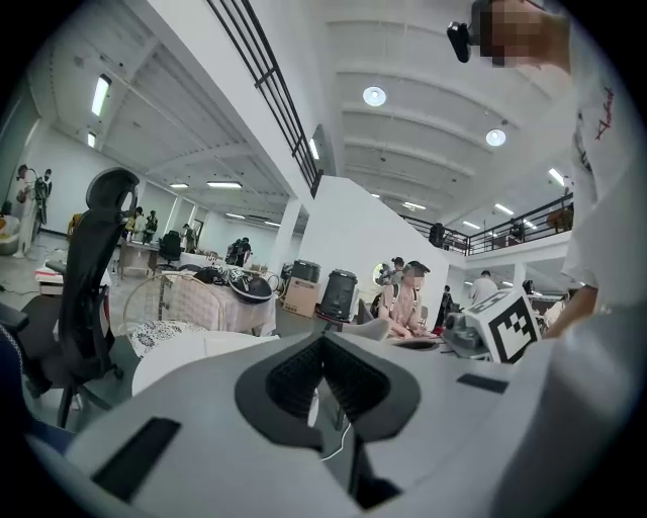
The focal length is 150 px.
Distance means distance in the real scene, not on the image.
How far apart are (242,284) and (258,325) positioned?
17.43 inches

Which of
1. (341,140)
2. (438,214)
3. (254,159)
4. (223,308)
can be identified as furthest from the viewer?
(438,214)

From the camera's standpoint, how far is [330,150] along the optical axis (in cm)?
457.5

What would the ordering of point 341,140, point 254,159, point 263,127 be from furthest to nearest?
point 341,140 → point 254,159 → point 263,127

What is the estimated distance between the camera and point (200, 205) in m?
4.815

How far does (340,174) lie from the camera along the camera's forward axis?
624.1 cm

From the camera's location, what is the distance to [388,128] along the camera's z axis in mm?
4091

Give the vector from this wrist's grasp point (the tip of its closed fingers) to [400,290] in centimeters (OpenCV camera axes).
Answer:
(72.9, 26.0, 122.5)

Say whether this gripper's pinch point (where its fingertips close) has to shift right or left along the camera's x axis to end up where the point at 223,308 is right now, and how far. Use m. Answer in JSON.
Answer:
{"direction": "left", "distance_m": 0.618}

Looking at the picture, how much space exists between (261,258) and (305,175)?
353.9cm

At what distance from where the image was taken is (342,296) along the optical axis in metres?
3.062

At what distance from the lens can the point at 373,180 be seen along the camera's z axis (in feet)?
22.582

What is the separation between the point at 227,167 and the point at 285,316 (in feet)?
10.552

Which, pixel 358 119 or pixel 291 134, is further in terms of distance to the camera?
pixel 358 119

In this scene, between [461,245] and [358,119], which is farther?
[461,245]

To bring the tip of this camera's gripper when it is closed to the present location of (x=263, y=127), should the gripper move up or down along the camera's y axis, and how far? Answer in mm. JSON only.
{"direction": "up", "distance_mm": 1766}

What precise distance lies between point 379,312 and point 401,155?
20.690ft

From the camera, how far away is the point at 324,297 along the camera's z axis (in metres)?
3.110

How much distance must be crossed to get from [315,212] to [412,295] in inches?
133.08

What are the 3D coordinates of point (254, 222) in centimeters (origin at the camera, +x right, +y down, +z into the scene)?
(-270.0, -141.2, 565.6)

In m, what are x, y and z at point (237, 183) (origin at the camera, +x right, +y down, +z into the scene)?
(-1.878, -1.630, 2.909)

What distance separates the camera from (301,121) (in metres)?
2.717

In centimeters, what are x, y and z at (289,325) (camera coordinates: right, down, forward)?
(-52.2, 106.8, 227.2)

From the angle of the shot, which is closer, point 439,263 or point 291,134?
point 291,134

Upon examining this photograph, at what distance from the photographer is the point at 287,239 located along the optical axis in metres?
3.237

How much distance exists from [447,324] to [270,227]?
247.22 inches

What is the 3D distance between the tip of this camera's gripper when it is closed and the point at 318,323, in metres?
2.837
